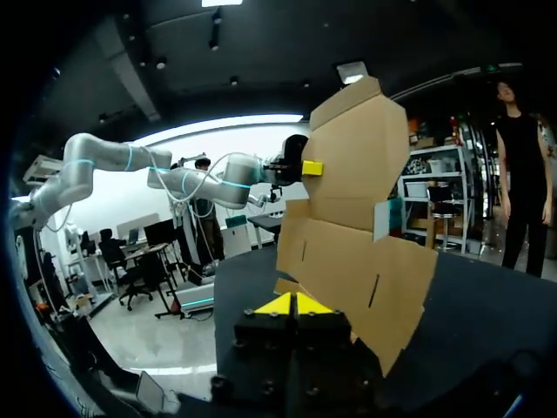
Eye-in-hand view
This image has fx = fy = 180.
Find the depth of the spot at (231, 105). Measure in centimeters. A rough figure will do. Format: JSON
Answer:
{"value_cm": 287}
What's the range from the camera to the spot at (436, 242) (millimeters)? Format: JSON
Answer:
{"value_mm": 1979}
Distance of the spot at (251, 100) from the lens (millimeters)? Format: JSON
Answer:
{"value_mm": 2973}
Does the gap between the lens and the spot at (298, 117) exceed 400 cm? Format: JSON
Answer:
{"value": false}
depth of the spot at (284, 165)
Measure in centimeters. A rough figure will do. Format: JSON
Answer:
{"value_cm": 38}
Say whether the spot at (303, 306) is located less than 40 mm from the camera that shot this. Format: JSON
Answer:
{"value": false}
